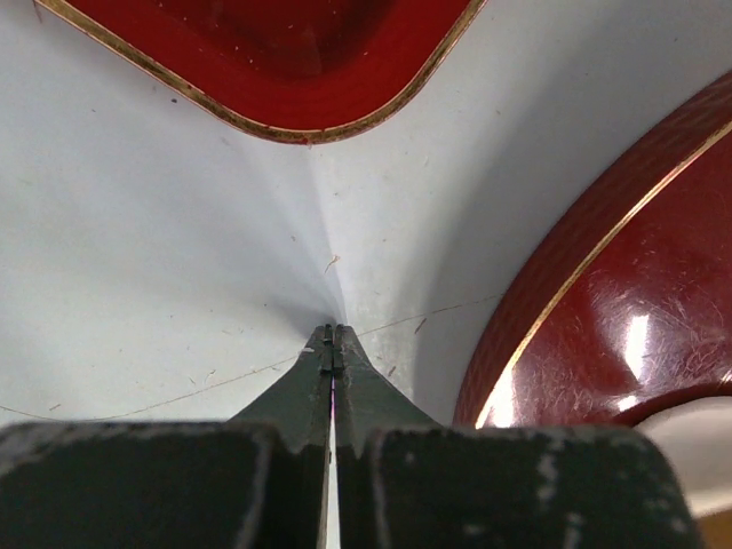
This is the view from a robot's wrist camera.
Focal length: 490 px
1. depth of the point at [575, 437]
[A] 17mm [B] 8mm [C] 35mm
[C]
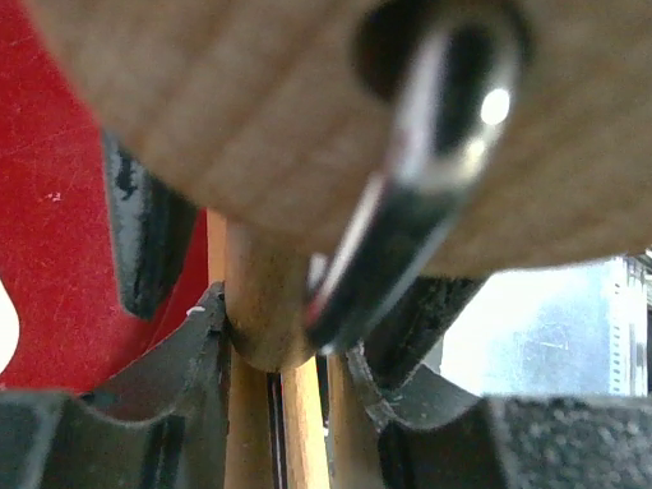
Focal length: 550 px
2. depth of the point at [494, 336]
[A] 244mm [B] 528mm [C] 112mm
[B]
